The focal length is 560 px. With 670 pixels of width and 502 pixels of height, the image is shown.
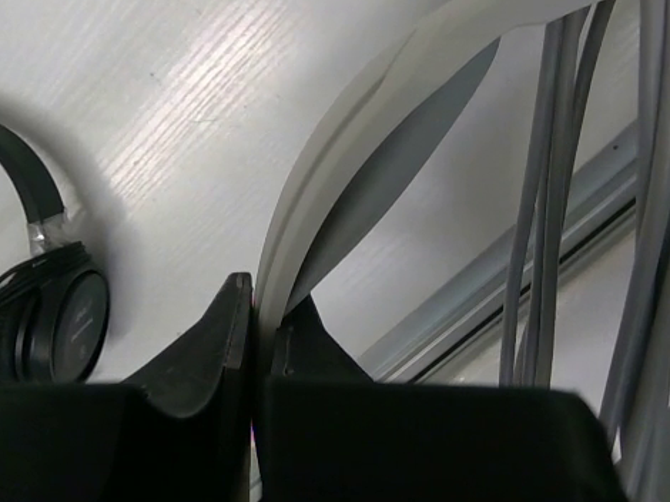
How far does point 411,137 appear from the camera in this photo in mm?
108

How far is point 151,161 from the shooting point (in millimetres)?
281

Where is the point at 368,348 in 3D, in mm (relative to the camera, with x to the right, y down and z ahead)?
(19, 56, 328)

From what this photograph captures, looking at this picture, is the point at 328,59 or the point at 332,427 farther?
the point at 328,59

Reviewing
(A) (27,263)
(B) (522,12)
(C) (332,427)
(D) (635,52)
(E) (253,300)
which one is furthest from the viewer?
(D) (635,52)

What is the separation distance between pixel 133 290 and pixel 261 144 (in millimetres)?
112

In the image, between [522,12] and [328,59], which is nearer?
[522,12]

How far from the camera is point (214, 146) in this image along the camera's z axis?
11.00 inches

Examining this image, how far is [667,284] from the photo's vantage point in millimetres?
113

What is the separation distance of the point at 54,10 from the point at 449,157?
0.205 metres

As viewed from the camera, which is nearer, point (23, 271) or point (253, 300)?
point (253, 300)

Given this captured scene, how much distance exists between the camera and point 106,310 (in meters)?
0.300

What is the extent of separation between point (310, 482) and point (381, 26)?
0.258 metres

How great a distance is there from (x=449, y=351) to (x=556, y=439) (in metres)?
0.303

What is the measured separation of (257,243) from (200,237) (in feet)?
0.102

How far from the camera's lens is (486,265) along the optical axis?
0.310 meters

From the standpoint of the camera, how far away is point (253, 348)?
113 millimetres

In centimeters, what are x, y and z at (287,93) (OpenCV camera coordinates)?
(-2.4, -7.7, 27.1)

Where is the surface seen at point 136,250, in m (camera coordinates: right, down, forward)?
(-0.109, 0.000, 0.300)

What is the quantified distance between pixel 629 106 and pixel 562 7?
20.7 cm

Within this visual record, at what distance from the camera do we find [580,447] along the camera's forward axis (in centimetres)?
3.4

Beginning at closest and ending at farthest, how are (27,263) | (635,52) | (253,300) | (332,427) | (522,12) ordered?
(332,427)
(522,12)
(253,300)
(27,263)
(635,52)

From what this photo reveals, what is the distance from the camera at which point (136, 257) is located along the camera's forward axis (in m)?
0.301
